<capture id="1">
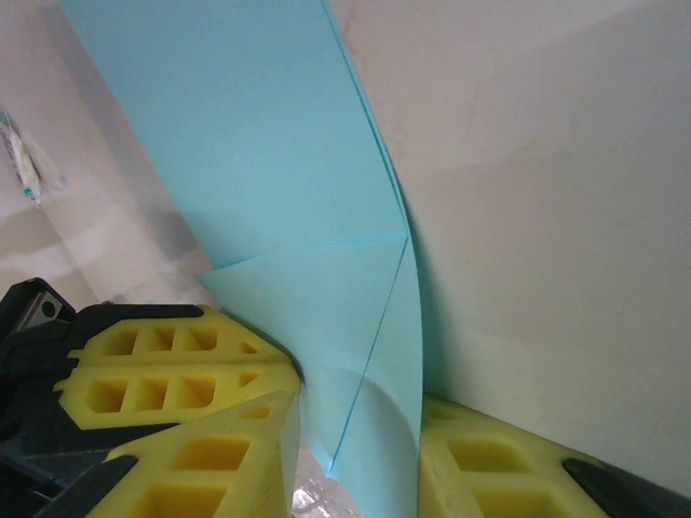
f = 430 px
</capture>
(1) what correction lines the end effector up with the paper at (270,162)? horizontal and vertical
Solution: Left: 16 millimetres; up: 51 millimetres
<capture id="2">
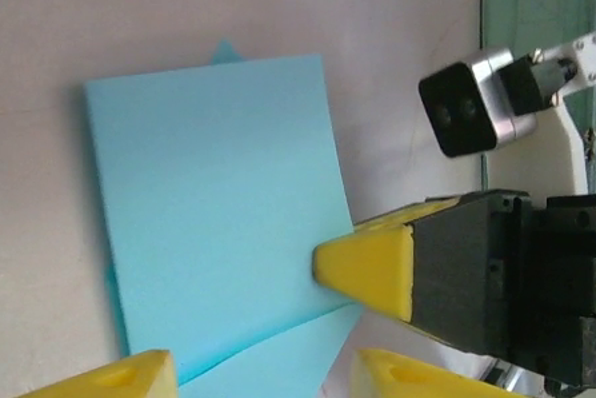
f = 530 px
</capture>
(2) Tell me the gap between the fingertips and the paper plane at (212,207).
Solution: 98 millimetres
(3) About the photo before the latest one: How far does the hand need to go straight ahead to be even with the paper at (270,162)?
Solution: 15 millimetres
